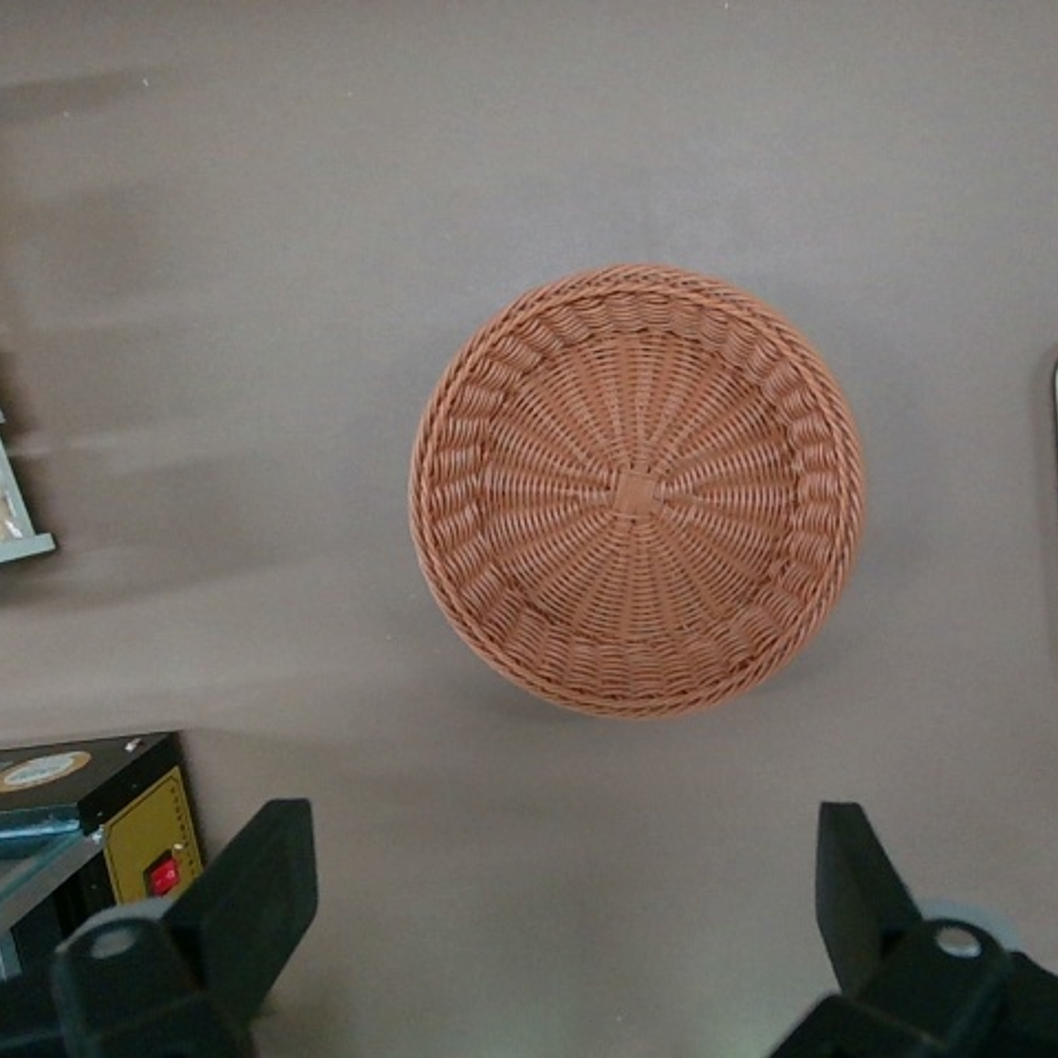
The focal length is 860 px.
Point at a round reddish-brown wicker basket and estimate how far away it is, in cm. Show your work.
Pixel: (638, 474)
Edges: (456, 356), (816, 626)
Size in pixels = √((816 − 456)² + (626 − 356)²) = 450 px
Real size ≈ 28.9 cm
Distance from the camera = focal length × real size / size in pixels = 860 × 28.9 / 450 = 55.2 cm
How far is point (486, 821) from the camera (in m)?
0.648
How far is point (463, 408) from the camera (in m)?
0.556
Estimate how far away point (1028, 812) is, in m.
0.645
